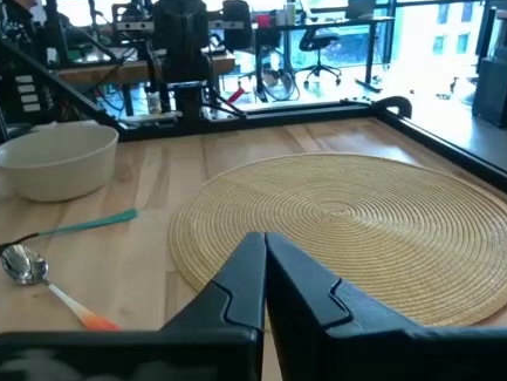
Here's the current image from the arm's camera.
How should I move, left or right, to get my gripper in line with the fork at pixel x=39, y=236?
Left.
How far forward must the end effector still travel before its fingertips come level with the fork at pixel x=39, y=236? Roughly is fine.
12 in.
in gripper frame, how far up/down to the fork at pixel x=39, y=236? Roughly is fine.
Down 6 in.
